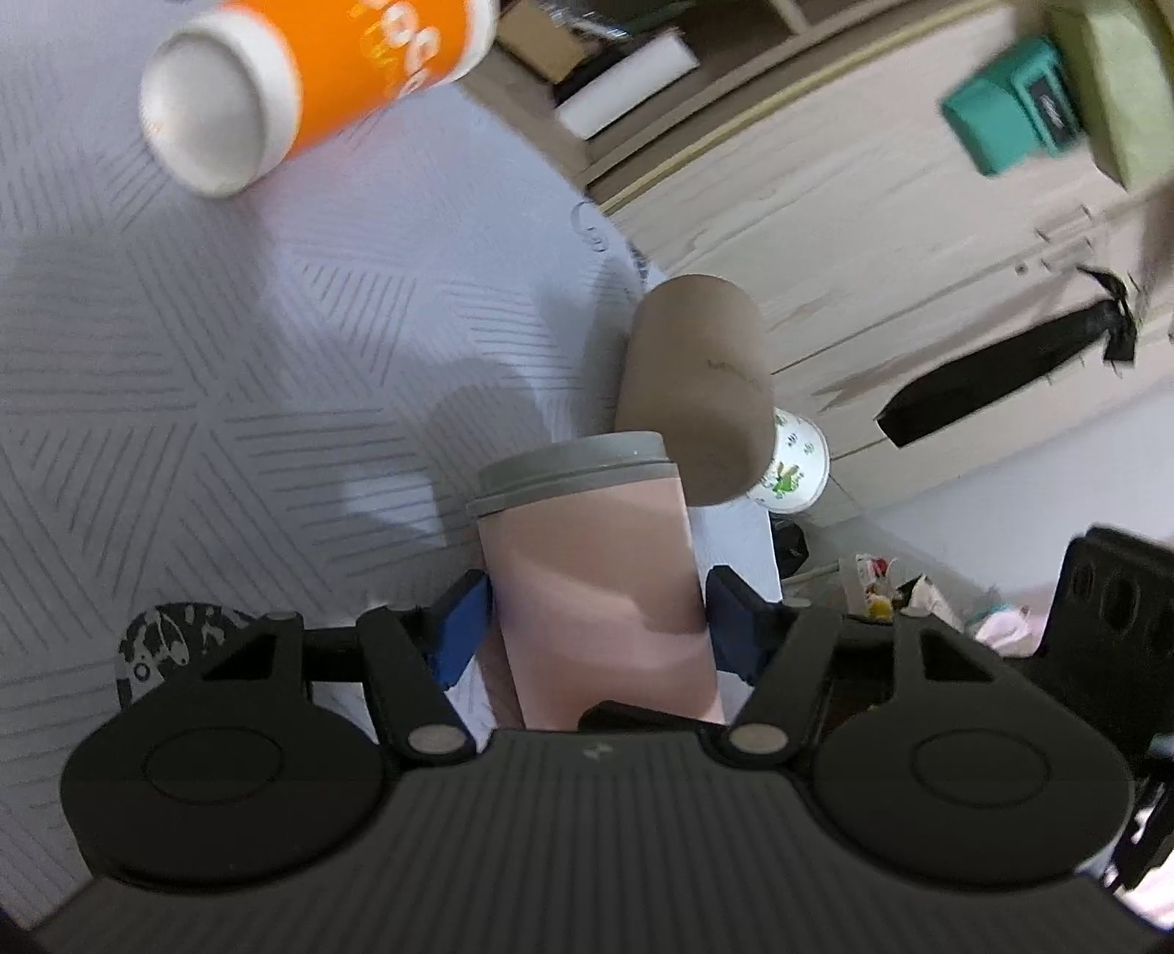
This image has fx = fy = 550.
If the image were wrongly displayed as its mirror image, which way would one look from the orange paper cup seen at (x=254, y=81) to find the pink tumbler seen at (x=585, y=525), left or right?
Left.
In the picture, if the orange paper cup seen at (x=254, y=81) slid a little to the left, would the sideways gap between the orange paper cup seen at (x=254, y=81) and the pink tumbler seen at (x=585, y=525) widen?
Yes.
